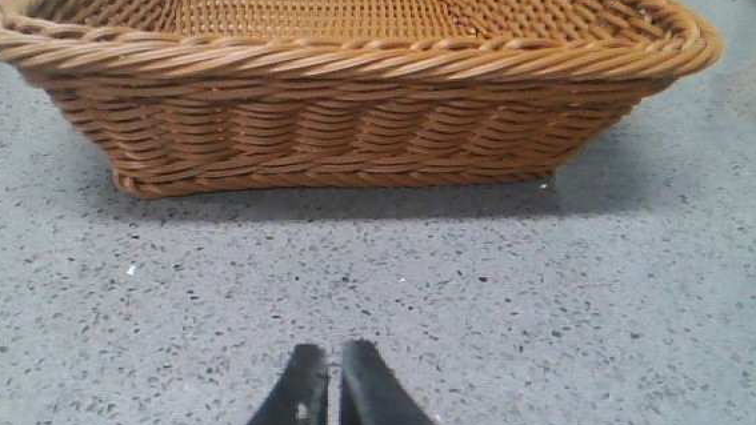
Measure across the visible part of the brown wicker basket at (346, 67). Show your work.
Real size ≈ 20.4 cm
Opposite edges: (18, 69), (700, 69)
Size in the image = 700 - 18 = 682 px
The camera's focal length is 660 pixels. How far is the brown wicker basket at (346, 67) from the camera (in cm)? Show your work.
Distance = focal length * real size / size in the image = 660 * 20.4 / 682 = 19.7 cm
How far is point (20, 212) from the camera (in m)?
0.232
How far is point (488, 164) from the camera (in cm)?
24.9
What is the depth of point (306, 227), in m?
0.232
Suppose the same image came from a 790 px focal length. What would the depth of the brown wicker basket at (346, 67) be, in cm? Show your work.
Distance = focal length * real size / size in the image = 790 * 20.4 / 682 = 23.6 cm
